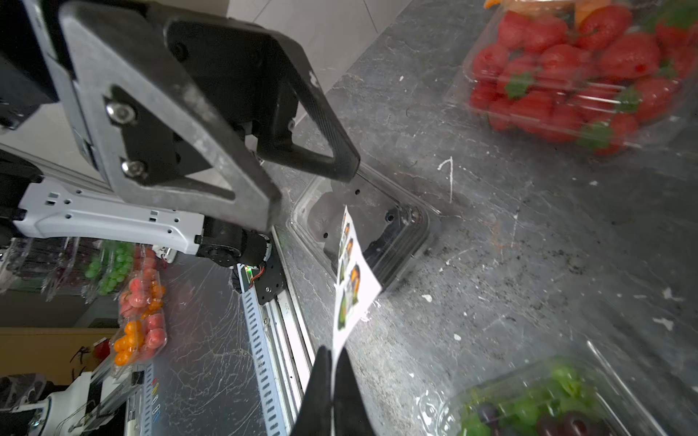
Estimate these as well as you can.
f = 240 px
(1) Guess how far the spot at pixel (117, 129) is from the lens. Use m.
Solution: 0.086 m
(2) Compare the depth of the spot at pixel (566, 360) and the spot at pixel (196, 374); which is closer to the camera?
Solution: the spot at pixel (566, 360)
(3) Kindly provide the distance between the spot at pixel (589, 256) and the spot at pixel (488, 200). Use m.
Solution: 0.109 m
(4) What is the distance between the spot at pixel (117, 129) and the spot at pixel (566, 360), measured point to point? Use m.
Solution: 0.372 m
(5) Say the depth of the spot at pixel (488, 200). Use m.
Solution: 0.319 m
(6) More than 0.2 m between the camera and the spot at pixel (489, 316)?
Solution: yes
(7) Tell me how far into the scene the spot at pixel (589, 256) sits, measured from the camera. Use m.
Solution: 0.250 m
